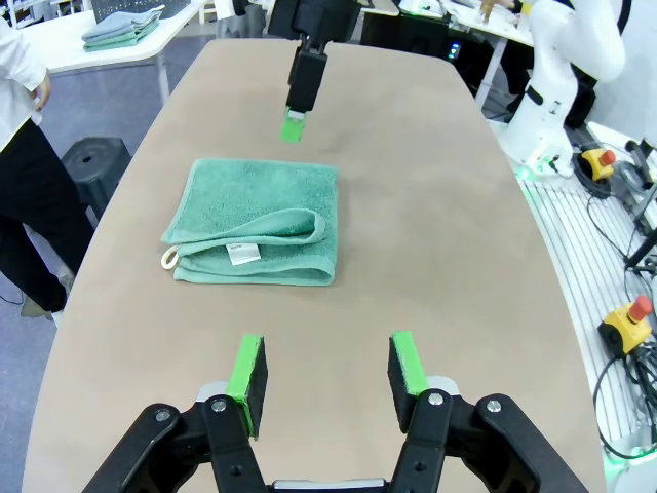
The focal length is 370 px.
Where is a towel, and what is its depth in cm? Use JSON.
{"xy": [283, 190], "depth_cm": 47.1}
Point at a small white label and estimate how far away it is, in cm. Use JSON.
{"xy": [240, 252], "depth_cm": 39.9}
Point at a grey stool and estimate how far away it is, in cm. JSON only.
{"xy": [97, 161], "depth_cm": 113.1}
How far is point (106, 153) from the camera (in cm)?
115.8
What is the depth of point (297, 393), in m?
0.318
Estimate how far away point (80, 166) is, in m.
1.109
